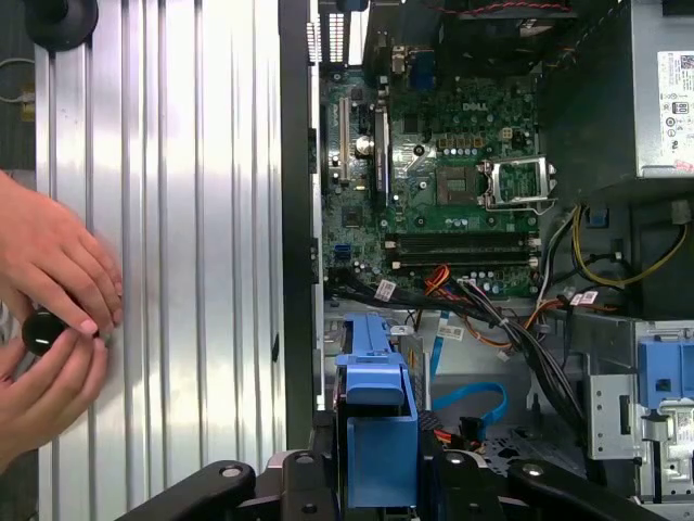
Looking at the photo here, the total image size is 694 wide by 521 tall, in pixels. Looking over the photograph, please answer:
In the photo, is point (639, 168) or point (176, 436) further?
point (176, 436)

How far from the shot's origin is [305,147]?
0.956ft

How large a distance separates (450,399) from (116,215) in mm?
412

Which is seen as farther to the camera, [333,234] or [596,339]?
[333,234]

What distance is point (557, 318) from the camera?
41.3 centimetres

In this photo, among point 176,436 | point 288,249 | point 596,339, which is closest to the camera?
point 288,249

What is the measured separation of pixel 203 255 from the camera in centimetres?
46.4

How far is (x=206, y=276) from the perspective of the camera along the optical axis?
464 mm

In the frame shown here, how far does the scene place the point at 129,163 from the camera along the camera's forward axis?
0.464m

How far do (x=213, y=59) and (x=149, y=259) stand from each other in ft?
0.754

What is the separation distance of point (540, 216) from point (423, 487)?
0.403 m

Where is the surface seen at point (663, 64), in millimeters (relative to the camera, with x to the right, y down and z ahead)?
(237, -149, 316)

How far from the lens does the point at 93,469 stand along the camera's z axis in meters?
0.458

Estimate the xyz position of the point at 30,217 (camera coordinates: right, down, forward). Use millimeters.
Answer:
(-307, -47, 416)

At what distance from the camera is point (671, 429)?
0.304 meters

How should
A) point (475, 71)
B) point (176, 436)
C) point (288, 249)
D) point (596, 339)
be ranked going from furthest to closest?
point (176, 436) > point (475, 71) > point (596, 339) > point (288, 249)

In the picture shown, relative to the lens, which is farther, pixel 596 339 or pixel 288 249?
pixel 596 339

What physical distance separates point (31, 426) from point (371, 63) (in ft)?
1.562

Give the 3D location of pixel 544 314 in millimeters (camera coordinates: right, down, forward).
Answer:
(203, 49, 434)

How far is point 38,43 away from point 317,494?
56.5cm

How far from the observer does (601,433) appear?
30.5cm

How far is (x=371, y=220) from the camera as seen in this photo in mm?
449

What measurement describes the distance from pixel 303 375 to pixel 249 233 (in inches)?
8.66
